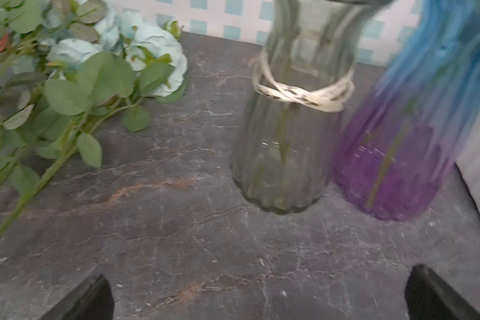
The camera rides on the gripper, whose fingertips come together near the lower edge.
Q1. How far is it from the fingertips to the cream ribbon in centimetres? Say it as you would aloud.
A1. Sixteen centimetres.

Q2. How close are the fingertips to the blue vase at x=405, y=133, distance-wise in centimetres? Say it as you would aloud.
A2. Twenty-two centimetres.

